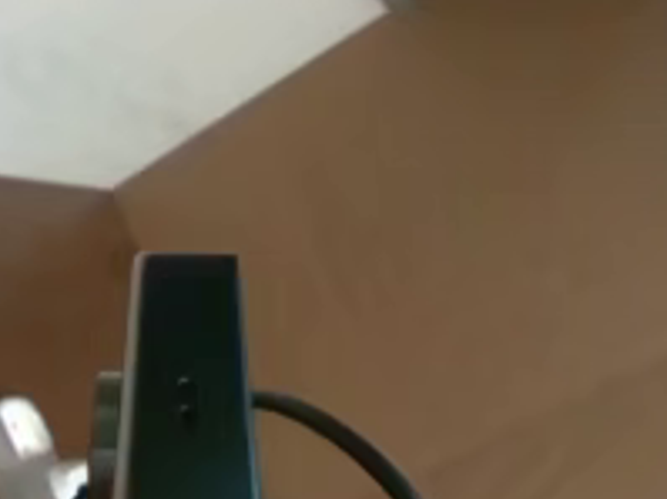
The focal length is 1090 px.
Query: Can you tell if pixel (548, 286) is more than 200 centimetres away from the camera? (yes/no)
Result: no
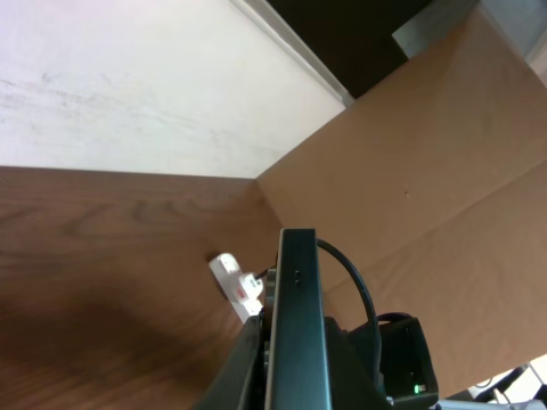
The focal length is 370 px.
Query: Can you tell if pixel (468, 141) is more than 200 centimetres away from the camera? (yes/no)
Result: no
